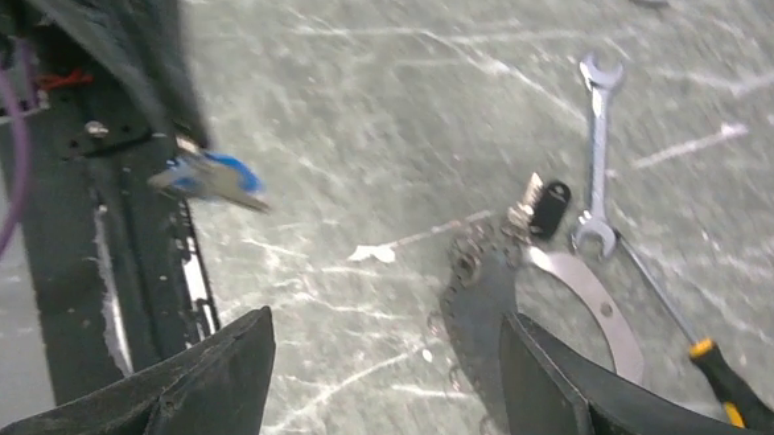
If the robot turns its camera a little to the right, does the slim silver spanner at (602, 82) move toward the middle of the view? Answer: Yes.
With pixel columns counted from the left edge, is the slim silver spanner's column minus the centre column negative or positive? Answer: Positive.
